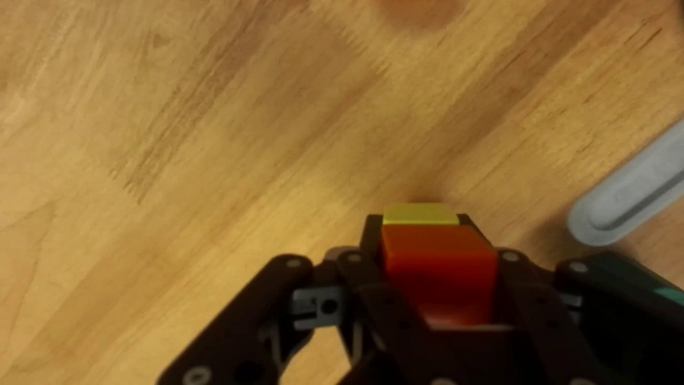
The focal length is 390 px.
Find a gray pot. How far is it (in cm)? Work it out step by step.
Location: (630, 187)
Opposite edges: (620, 167), (656, 213)
Span in the image = √((656 − 620)² + (213 − 167)²) = 58 px
Physical span ≈ 2.7 cm
Distance = focal length × physical span / span in the image = 390 × 2.7 / 58 = 18.2 cm
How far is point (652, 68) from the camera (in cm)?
16.4
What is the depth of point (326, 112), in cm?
18.1
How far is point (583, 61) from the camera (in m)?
0.166
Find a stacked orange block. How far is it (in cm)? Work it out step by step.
Location: (439, 268)
Opposite edges: (382, 265), (497, 265)
Span in the image = 497 − 382 = 115 px
Physical span ≈ 3.6 cm
Distance = focal length × physical span / span in the image = 390 × 3.6 / 115 = 12.2 cm
